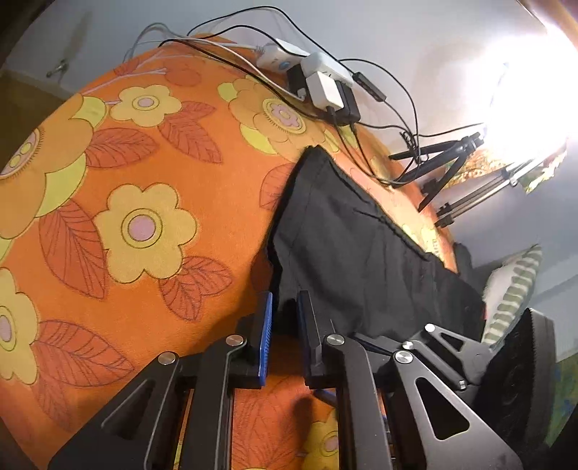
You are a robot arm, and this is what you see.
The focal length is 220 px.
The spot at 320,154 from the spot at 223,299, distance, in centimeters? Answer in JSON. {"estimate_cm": 17.6}
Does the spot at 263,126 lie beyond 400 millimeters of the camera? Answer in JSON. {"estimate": false}
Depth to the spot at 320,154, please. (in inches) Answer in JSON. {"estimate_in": 8.7}
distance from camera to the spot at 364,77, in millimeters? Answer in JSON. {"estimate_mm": 265}
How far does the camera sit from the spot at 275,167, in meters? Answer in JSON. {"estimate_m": 0.186}
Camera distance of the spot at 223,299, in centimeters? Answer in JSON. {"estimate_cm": 12.3}
